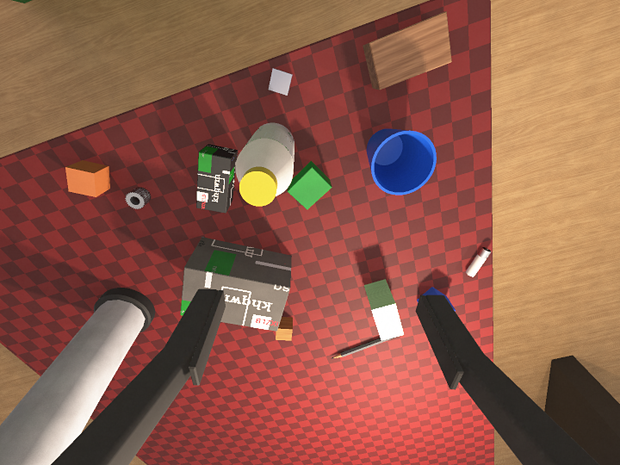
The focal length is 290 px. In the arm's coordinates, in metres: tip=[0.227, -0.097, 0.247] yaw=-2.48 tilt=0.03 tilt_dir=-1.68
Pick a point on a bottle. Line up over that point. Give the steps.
Bottle: at (265, 164)
Spot straight below the gripper: (306, 148)
Error right in the image ≈ -0.039 m
Error up in the image ≈ 0.017 m (as if seen from straight overhead; perspective puts the point's pixel below the landing spot)
Image right, in the arm's axes = (cos(yaw), sin(yaw)) = (cos(-2.48), sin(-2.48)) = (-0.789, -0.614)
Image up, in the arm's axes = (-sin(yaw), cos(yaw)) = (0.614, -0.789)
Move = error right × image right + error up × image up = -0.039 × (-0.789, -0.614) + 0.017 × (0.614, -0.789) = (0.041, 0.011) m
New position = tip + move = (0.227, -0.097) + (0.041, 0.011) = (0.268, -0.086) m
Distance to move = √(0.041² + 0.011²) = 0.042 m
Lined up before moving (within 0.02 m)? 0.042 ≥ 0.02, so no
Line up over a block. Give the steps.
Block: at (309, 185)
Spot straight below the gripper: (306, 148)
Error right in the image ≈ 0.004 m
Error up in the image ≈ -0.040 m
Image right, in the arm's axes = (cos(yaw), sin(yaw)) = (cos(-2.48), sin(-2.48)) = (-0.789, -0.614)
Image up, in the arm's axes = (-sin(yaw), cos(yaw)) = (0.614, -0.789)
Move = error right × image right + error up × image up = 0.004 × (-0.789, -0.614) + (-0.040) × (0.614, -0.789) = (-0.028, 0.029) m
New position = tip + move = (0.227, -0.097) + (-0.028, 0.029) = (0.199, -0.068) m
Distance to move = √((-0.028)² + 0.029²) = 0.040 m
Lined up before moving (within 0.02 m)? 0.040 ≥ 0.02, so no
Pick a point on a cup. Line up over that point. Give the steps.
Cup: at (400, 160)
Spot straight below the gripper: (306, 148)
Error right in the image ≈ 0.123 m
Error up in the image ≈ -0.010 m
Image right, in the arm's axes = (cos(yaw), sin(yaw)) = (cos(-2.48), sin(-2.48)) = (-0.789, -0.614)
Image up, in the arm's axes = (-sin(yaw), cos(yaw)) = (0.614, -0.789)
Move = error right × image right + error up × image up = 0.123 × (-0.789, -0.614) + (-0.010) × (0.614, -0.789) = (-0.103, -0.068) m
New position = tip + move = (0.227, -0.097) + (-0.103, -0.068) = (0.124, -0.165) m
Distance to move = √((-0.103)² + (-0.068)²) = 0.123 m
Lined up before moving (within 0.02 m)? 0.123 ≥ 0.02, so no
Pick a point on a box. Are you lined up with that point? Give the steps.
Box: at (215, 177)
Spot straight below the gripper: (306, 148)
Error right in the image ≈ -0.110 m
Error up in the image ≈ -0.029 m
Image right, in the arm's axes = (cos(yaw), sin(yaw)) = (cos(-2.48), sin(-2.48)) = (-0.789, -0.614)
Image up, in the arm's axes = (-sin(yaw), cos(yaw)) = (0.614, -0.789)
Move = error right × image right + error up × image up = -0.110 × (-0.789, -0.614) + (-0.029) × (0.614, -0.789) = (0.069, 0.090) m
New position = tip + move = (0.227, -0.097) + (0.069, 0.090) = (0.296, -0.007) m
Distance to move = √(0.069² + 0.090²) = 0.113 m
Lined up (within 0.02 m)? 0.113 ≥ 0.02, so no
